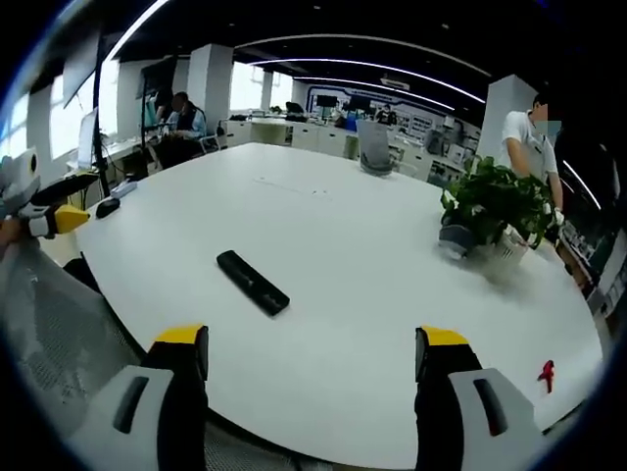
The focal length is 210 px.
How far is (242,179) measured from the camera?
26.94 inches

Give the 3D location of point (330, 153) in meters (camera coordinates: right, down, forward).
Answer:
(0.255, -1.096, 2.570)

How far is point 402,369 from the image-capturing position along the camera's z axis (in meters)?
0.218

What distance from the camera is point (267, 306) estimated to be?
27.7 centimetres

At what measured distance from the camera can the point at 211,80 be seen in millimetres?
2892

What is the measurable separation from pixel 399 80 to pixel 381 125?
13.487 feet

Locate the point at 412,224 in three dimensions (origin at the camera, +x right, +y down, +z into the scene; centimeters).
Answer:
(29.8, -3.7, 55.6)

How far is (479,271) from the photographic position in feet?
1.327

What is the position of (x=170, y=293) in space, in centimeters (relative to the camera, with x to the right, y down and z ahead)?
(-22.7, 9.2, 27.1)

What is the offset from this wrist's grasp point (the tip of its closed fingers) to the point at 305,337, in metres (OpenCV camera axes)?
(-0.020, 0.079, 0.128)

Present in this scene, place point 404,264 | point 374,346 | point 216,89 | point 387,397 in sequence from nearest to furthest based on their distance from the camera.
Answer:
point 387,397 → point 374,346 → point 404,264 → point 216,89

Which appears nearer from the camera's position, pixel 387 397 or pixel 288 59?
pixel 387 397

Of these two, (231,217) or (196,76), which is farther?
(196,76)

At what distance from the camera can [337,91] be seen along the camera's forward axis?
16.702 ft

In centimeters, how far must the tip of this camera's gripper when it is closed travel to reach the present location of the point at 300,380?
14.0

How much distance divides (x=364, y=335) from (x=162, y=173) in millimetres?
958

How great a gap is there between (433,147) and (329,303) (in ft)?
10.156

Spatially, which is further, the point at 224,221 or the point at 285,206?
the point at 285,206

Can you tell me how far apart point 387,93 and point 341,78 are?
138.6cm

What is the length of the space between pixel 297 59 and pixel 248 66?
1.234m

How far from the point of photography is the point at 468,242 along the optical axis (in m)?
0.391

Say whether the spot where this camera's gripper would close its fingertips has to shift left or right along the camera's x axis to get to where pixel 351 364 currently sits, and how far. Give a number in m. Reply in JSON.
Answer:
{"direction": "right", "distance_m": 0.040}

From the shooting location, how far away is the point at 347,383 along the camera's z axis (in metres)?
0.203

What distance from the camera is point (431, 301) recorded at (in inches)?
12.64

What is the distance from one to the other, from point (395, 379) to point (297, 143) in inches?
113.85

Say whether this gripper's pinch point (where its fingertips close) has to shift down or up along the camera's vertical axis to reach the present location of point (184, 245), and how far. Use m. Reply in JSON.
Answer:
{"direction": "up", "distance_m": 0.037}

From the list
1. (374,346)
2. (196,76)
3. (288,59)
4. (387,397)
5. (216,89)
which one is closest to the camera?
(387,397)
